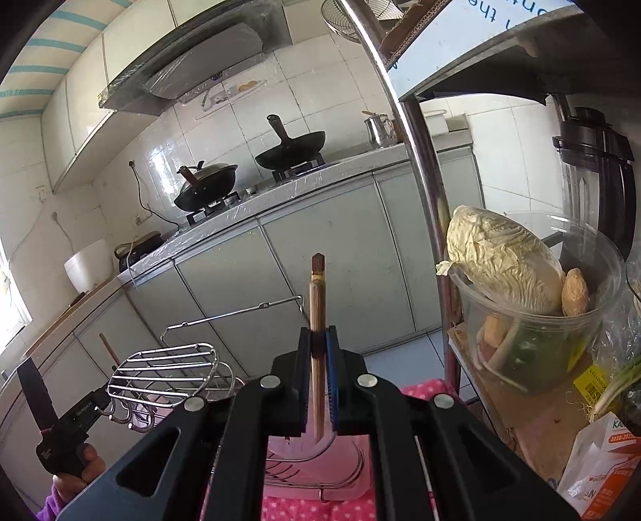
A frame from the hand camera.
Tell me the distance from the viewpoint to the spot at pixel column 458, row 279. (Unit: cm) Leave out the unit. 23.0
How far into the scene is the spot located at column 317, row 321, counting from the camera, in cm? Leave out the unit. 11.7
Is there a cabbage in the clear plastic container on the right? Yes, there is.
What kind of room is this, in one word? Kitchen
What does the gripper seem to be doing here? It seems to be handling a wooden stick-like utensil at a wire rack.
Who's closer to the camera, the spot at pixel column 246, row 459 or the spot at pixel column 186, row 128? spot at pixel column 246, row 459
